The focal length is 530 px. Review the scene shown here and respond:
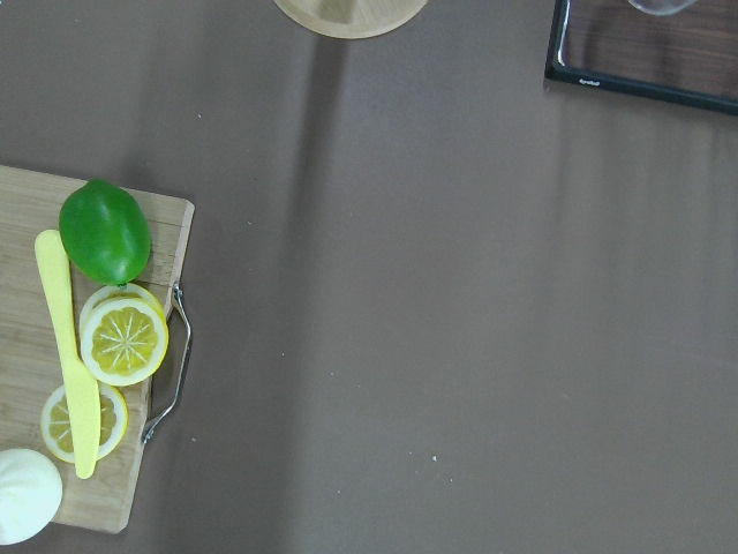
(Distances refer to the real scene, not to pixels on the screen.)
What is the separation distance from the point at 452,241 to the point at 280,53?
0.20 metres

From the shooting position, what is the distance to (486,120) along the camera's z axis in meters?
0.42

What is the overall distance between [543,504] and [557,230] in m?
0.20

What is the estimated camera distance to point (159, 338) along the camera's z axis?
1.188ft

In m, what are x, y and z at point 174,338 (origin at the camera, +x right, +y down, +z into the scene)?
(-0.144, 0.047, 0.392)

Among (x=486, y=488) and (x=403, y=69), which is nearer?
(x=486, y=488)

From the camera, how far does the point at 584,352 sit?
1.324 feet

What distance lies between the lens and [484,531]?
1.275ft

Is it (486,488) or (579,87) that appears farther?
(579,87)

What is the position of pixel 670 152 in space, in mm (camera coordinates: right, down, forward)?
(237, -97, 421)

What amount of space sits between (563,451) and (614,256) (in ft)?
0.50

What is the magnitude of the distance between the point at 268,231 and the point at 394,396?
6.14 inches

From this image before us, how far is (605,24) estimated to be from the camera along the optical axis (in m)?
0.42

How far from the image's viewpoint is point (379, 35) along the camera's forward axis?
0.42 meters

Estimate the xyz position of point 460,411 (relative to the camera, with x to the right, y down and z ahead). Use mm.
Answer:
(67, 101, 396)

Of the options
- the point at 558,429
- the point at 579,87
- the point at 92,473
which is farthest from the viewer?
the point at 579,87

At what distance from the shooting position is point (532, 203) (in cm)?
41.3

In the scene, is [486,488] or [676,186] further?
[676,186]

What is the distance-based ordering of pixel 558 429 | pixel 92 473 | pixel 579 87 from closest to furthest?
pixel 92 473 → pixel 558 429 → pixel 579 87

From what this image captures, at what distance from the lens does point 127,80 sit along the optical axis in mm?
411

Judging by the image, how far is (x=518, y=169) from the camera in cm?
41.5

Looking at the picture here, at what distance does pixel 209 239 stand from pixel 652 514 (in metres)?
0.39

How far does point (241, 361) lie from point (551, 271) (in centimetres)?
24.4
